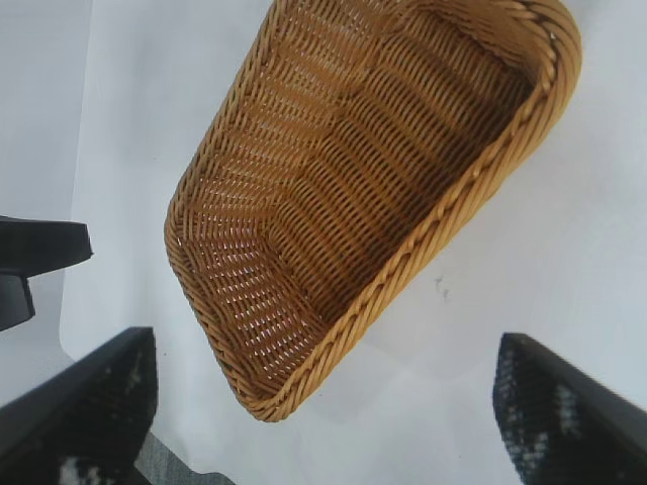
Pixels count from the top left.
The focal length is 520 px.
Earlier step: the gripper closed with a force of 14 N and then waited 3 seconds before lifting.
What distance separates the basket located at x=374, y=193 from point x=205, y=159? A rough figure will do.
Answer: About 121 mm
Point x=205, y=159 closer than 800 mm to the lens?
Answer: Yep
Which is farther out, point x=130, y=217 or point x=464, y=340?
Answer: Point x=130, y=217
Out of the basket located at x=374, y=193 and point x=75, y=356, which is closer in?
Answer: The basket located at x=374, y=193
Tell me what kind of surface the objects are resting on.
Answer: They are on a smooth, plain white tabletop.
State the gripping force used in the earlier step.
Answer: The gripper closed with a force of 14 N.
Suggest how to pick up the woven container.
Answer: Grip it gently by its rim.
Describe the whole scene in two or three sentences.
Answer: An empty brown wicker basket with a thick braided rim sits at an angle on a plain white surface, seen from above. Two dark, blurry gripper fingers show at the lower corners, and a black angular object juts in from the left edge.
